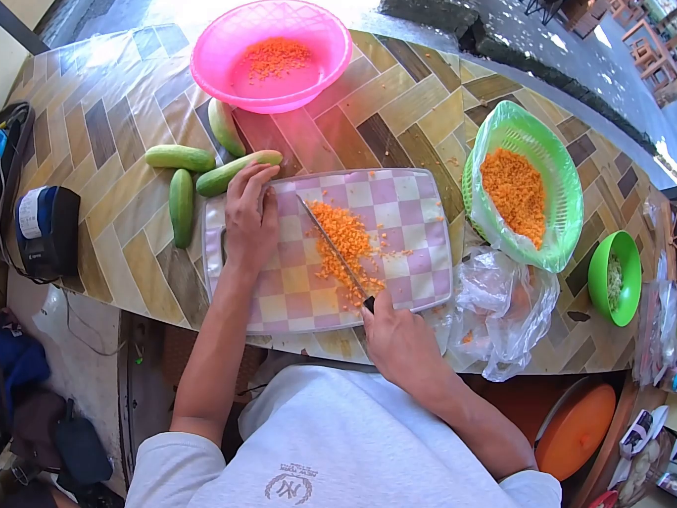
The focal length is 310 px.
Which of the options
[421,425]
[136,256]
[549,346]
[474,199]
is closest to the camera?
[421,425]

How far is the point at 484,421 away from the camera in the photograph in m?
0.28

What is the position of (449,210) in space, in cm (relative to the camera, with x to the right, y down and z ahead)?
(18.2, -6.9, 47.2)

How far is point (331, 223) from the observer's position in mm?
429

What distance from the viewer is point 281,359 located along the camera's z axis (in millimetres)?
491

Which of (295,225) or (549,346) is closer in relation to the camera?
(295,225)

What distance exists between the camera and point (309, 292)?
0.42 meters

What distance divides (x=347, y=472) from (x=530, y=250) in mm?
335

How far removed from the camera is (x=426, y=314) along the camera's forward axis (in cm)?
44.9

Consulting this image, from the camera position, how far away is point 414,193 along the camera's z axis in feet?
1.45

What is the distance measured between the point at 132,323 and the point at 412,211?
690 millimetres

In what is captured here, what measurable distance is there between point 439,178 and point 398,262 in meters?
0.16

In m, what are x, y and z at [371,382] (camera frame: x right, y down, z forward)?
(0.051, 0.182, 0.405)

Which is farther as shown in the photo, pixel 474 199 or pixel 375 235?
pixel 375 235

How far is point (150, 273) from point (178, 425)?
0.24m

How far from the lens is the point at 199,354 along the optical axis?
0.35m

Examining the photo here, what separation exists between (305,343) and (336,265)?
0.394 ft

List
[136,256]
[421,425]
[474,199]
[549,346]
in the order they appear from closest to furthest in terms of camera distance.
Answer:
[421,425] → [474,199] → [136,256] → [549,346]

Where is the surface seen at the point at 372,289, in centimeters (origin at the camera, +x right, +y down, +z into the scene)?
(4.9, 5.0, 43.1)

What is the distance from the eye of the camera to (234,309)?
14.37 inches

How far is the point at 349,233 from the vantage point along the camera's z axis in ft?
1.41

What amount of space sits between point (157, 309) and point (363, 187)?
368mm

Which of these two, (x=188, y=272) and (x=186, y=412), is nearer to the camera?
(x=186, y=412)
